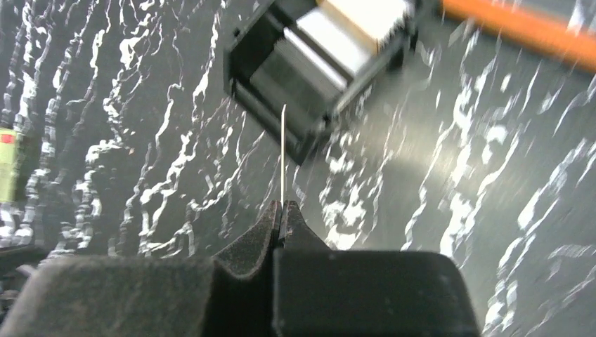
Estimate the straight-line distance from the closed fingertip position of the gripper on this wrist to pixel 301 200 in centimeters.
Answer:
19.0

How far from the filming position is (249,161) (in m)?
0.35

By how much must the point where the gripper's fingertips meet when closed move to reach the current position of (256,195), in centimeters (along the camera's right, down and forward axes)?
(-4.0, 1.0, 20.4)

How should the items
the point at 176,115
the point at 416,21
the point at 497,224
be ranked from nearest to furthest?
the point at 416,21 → the point at 497,224 → the point at 176,115

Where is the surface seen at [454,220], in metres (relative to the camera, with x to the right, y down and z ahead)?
(0.152, 0.048, 0.297)

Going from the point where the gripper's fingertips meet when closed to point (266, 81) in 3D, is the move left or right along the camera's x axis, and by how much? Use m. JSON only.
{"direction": "left", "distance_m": 0.026}

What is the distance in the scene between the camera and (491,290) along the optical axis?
0.29 meters

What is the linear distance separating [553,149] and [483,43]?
116 millimetres

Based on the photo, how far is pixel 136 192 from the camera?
1.316 feet

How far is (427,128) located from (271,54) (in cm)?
17.6

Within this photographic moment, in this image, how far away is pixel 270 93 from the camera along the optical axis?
32.2 cm

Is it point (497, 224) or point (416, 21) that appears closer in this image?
point (416, 21)

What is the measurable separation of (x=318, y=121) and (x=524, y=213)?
21.1cm

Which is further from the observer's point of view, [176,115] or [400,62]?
[176,115]

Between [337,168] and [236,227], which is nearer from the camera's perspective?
[337,168]

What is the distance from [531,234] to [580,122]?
0.11 m

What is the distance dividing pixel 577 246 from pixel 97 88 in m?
0.57

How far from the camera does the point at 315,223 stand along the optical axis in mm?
335

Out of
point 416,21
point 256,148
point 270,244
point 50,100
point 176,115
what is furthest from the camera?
point 50,100

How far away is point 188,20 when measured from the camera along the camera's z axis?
37.3 centimetres

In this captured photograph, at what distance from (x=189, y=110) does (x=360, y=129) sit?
0.21m

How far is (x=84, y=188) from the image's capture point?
1.400ft

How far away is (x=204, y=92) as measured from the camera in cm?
36.9

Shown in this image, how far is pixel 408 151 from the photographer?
1.006ft

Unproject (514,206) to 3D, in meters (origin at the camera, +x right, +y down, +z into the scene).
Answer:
(0.202, 0.033, 0.282)

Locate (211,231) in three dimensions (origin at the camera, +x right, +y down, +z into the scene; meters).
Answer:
(-0.106, 0.073, 0.371)

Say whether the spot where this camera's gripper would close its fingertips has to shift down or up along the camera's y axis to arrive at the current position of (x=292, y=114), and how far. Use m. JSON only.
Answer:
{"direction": "up", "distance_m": 0.076}
